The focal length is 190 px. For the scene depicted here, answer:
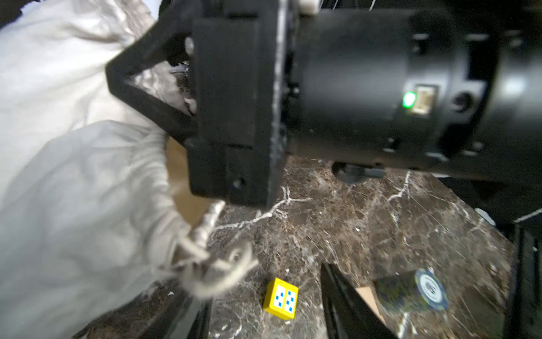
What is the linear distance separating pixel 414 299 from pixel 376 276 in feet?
0.201

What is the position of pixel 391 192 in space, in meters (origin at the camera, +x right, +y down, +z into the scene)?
(0.267, 0.055, 0.404)

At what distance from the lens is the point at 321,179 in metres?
0.373

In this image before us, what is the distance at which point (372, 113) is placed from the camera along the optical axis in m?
0.060

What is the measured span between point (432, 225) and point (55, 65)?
549 mm

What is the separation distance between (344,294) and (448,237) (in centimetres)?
45.7

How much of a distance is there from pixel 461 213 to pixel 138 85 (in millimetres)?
619

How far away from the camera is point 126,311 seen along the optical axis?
192mm

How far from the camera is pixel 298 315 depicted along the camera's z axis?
0.230m

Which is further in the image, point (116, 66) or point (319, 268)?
point (319, 268)

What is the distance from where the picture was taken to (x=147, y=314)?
0.640 feet

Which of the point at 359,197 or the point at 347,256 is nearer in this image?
the point at 347,256

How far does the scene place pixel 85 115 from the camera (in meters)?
0.096

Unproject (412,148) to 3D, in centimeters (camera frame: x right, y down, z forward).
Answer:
(4.9, -0.5, 6.4)

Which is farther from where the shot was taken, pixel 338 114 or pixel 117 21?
pixel 117 21

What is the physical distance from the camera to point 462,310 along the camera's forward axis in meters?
0.291

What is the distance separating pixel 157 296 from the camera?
0.675ft

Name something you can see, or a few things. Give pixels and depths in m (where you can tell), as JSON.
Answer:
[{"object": "cord", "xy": [209, 263]}, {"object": "yellow die", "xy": [281, 299], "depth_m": 0.211}]
